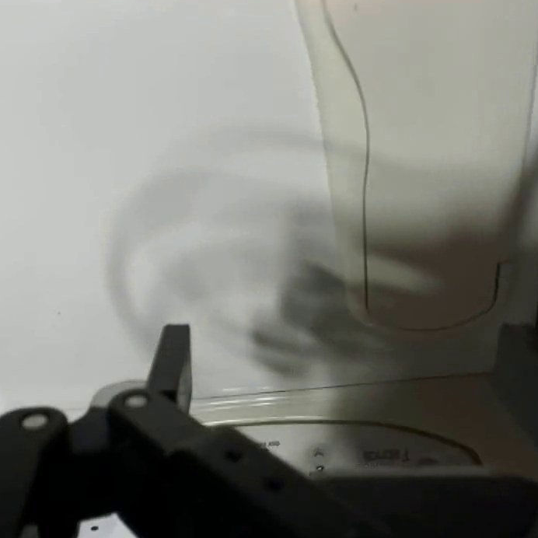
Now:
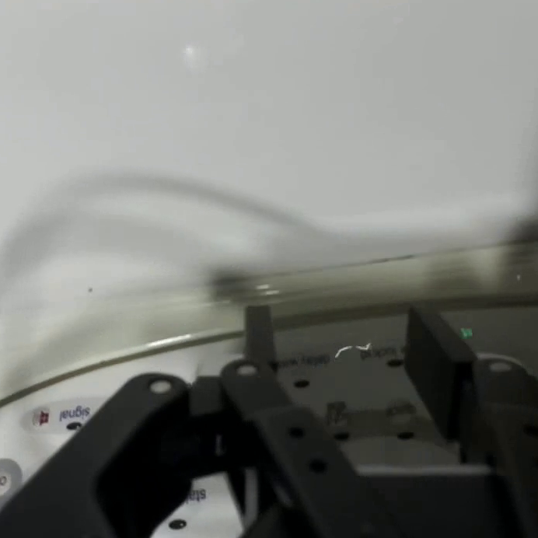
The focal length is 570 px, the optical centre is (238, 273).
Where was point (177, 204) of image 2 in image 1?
hidden
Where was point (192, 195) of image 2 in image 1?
hidden
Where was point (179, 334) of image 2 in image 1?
hidden
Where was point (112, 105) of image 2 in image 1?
[128, 325]
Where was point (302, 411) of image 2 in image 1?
on the gripper
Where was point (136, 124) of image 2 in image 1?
[140, 333]
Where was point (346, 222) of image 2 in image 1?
[246, 375]
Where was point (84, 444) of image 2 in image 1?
on the gripper
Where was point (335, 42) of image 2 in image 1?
[234, 305]
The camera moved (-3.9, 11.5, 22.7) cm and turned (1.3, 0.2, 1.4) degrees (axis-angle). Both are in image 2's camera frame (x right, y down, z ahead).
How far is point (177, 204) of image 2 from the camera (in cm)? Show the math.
Match in image 1: hidden, so can't triangulate
Depth ≈ 23.5 cm
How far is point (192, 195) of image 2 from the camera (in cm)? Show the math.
Match in image 1: hidden, so can't triangulate
Depth ≈ 23.3 cm
